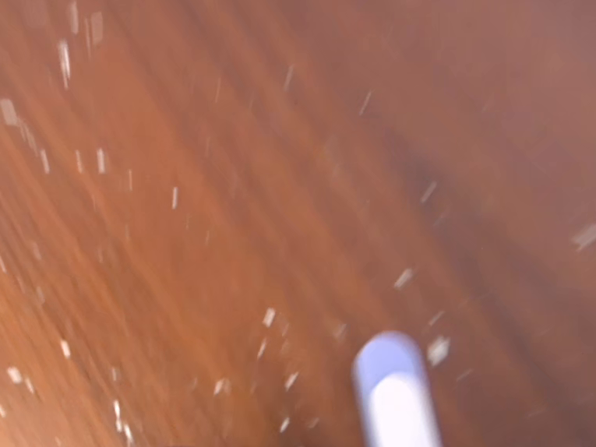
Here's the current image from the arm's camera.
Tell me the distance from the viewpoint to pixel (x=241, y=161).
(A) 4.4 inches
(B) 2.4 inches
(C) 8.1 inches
(C)
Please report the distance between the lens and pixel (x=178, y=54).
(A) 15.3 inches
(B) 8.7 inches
(B)
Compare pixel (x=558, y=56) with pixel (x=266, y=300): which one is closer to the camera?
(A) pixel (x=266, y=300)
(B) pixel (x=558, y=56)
(A)
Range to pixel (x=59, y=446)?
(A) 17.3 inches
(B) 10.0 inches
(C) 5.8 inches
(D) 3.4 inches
(C)
